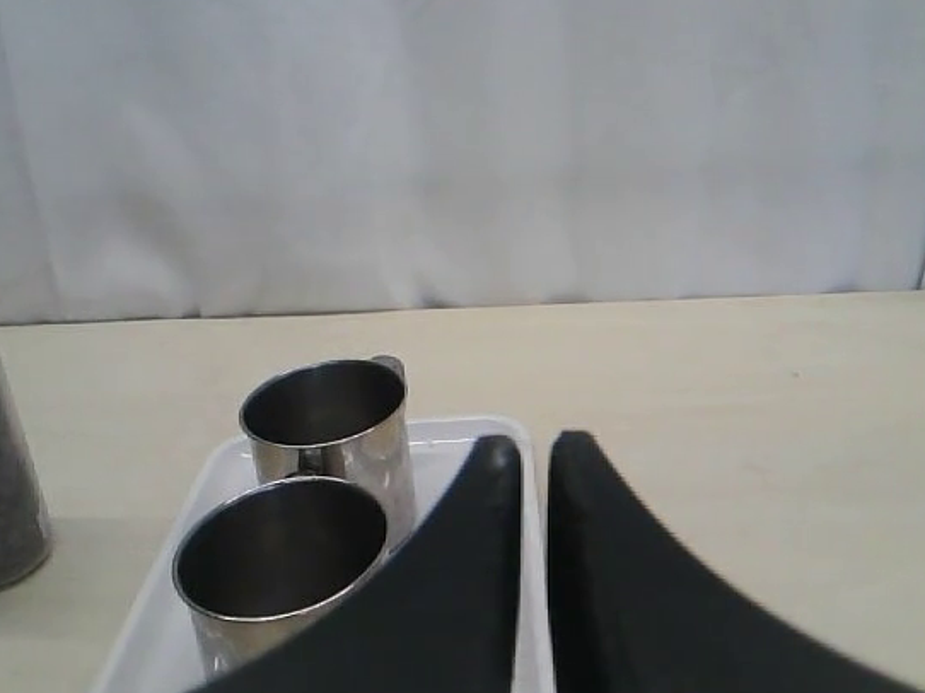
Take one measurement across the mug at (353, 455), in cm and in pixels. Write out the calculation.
Actual span: about 7.6 cm
Edge pixels: (254, 464), (407, 451)
Span in pixels = sqrt((407 - 254)^2 + (464 - 451)^2) = 154 px
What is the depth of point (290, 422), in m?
0.46
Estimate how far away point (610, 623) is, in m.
0.07
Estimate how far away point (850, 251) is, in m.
0.70
